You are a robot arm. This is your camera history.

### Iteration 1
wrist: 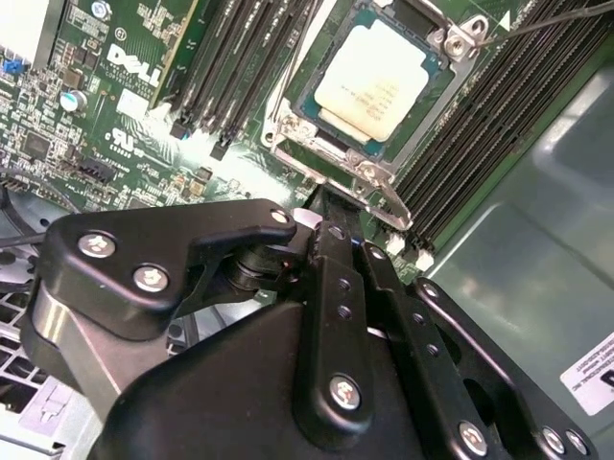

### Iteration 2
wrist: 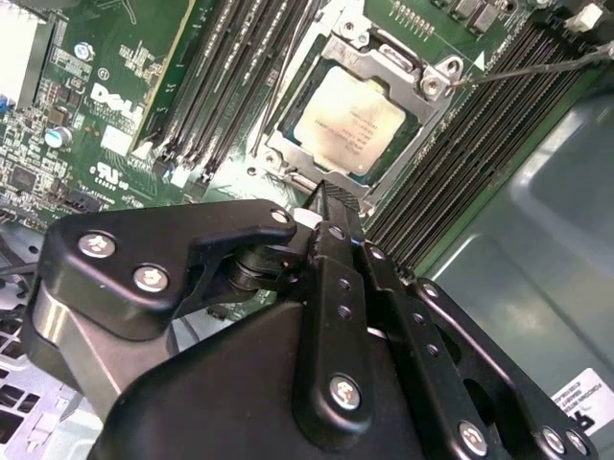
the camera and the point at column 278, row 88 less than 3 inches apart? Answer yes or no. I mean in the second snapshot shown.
No.

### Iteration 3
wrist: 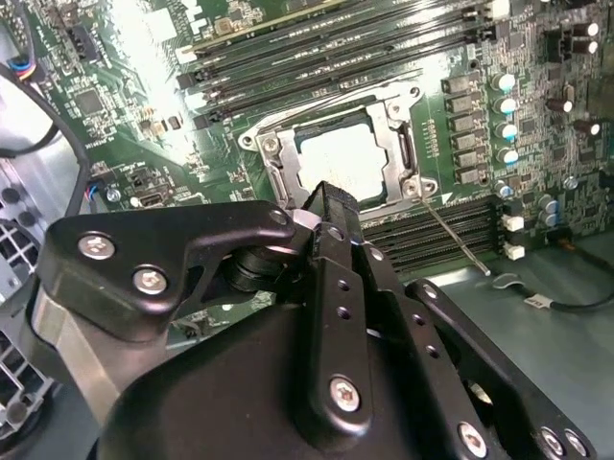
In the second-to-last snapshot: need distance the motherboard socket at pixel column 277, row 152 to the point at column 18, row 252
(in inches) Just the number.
7
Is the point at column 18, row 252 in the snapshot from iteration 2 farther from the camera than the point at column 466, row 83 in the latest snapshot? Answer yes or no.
Yes.
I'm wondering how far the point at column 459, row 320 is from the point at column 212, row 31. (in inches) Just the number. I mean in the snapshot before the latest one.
6
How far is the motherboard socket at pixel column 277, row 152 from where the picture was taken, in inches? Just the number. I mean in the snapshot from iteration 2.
8
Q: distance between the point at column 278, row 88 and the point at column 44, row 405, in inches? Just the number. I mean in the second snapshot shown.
8
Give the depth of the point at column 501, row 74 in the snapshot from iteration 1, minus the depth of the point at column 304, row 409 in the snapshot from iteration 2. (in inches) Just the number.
5
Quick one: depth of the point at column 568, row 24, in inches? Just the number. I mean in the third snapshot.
7
